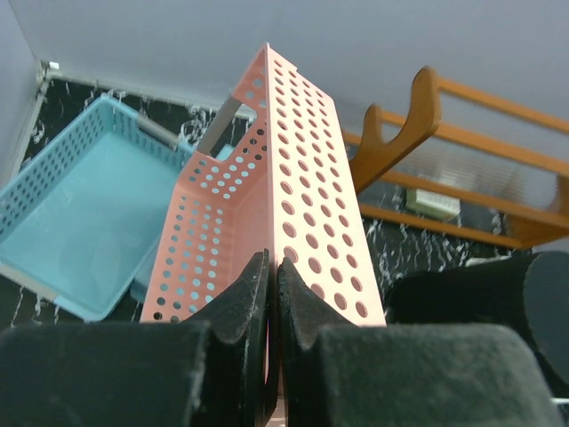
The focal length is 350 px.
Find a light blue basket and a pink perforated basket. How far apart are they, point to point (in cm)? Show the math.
Light blue basket: pixel (84, 211), depth ≈ 56.0 cm
Pink perforated basket: pixel (281, 196), depth ≈ 16.8 cm
Gap across the image ≈ 31.6 cm
Depth gap = 56.0 − 16.8 = 39.2 cm
Straight-line distance = √(gap across the image² + depth gap²) = √(31.6² + 39.2²) = 50.4 cm
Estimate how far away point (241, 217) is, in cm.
34.9
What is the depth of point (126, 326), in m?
0.034
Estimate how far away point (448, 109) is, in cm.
52.2
